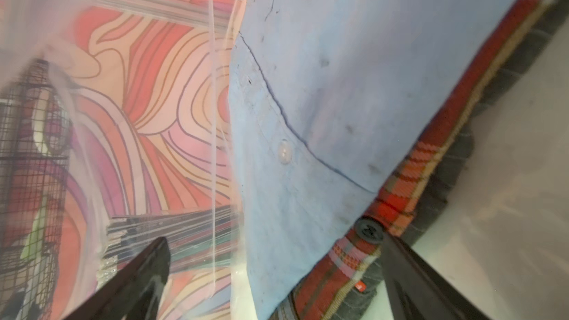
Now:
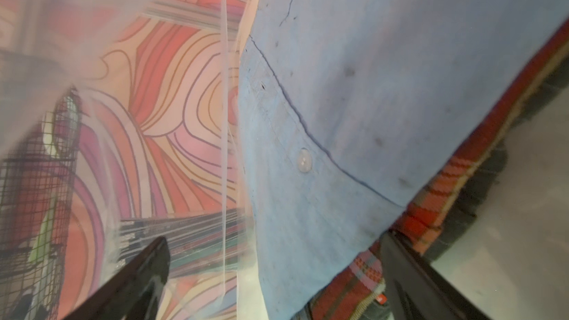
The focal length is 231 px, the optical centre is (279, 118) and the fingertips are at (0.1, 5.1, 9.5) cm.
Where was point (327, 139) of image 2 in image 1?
[305, 130]
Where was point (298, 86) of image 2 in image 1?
[280, 79]
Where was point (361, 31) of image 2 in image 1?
[333, 20]
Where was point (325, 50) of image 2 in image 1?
[301, 41]
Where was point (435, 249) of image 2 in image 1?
[409, 236]
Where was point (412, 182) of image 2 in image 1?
[381, 168]
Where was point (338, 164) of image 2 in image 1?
[314, 153]
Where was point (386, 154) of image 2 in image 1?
[357, 141]
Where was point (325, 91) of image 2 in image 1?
[303, 83]
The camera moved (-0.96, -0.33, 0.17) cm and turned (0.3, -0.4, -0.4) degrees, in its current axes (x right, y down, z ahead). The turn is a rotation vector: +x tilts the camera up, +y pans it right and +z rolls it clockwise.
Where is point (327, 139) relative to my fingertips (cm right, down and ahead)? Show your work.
Match in image 1: (305, 130)
Lens distortion: small
With the camera's turn undone = (305, 130) rotated by (-0.3, 0.4, 0.4) degrees = (307, 131)
Parallax in x = 307 - 327 = -20 px
Pixels from centre = 307 - 279 = 28 px
Depth = (focal length * move right - pixels from centre * move ahead) / parallax = (231 * (-0.96) - 28 * 0.17) / (-20) = (-221.76 - 4.76) / (-20) = -226.52 / (-20) = 11.3 cm
Right of the camera = (x - centre x) * depth / focal length = (327 - 279) * 11.3 / 231 = 2.3 cm
Down from the camera = (y - centre y) * depth / focal length = (139 - 118) * 11.3 / 231 = 1.0 cm
From the fingertips = (right, down, depth) - fingertips = (2.3, 1.0, 11.3) - (0.1, 5.1, 9.5) = (2.2, -4.1, 1.8) cm
Between the fingers? no
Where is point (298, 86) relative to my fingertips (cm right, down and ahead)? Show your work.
Match in image 1: (280, 79)
Lens distortion: small
With the camera's turn undone = (280, 79) rotated by (-0.3, 0.4, 0.4) degrees = (282, 80)
Parallax in x = 282 - 298 = -16 px
Pixels from centre = 282 - 279 = 3 px
Depth = (focal length * move right - pixels from centre * move ahead) / parallax = (231 * (-0.96) - 3 * 0.17) / (-16) = (-221.76 - 0.51) / (-16) = -222.27 / (-16) = 13.9 cm
Right of the camera = (x - centre x) * depth / focal length = (298 - 279) * 13.9 / 231 = 1.1 cm
Down from the camera = (y - centre y) * depth / focal length = (86 - 118) * 13.9 / 231 = -1.9 cm
From the fingertips = (right, down, depth) - fingertips = (1.1, -1.9, 13.9) - (0.1, 5.1, 9.5) = (1.0, -7.0, 4.4) cm
Between the fingers? no
